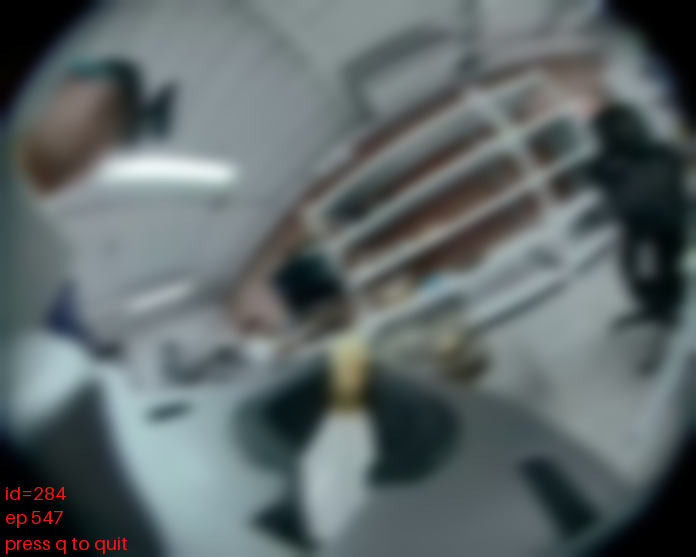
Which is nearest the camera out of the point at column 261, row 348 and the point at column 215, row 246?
the point at column 261, row 348

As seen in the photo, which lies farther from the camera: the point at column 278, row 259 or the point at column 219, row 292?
the point at column 219, row 292

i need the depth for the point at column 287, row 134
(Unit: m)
1.49 m

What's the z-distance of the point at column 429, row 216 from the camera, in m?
1.74 m

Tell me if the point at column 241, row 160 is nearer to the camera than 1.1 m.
nope

